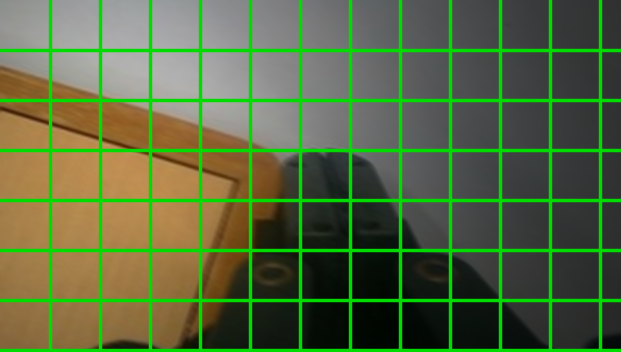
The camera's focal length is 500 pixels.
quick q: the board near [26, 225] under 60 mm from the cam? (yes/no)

no

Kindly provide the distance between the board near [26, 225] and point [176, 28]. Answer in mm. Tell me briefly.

Around 62 mm, point to point.

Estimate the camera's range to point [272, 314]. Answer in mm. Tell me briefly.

62 mm or so.

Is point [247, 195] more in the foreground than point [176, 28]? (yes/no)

yes

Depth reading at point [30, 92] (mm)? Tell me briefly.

Somewhere near 99 mm.

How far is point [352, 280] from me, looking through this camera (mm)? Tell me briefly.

Somewhere near 78 mm.

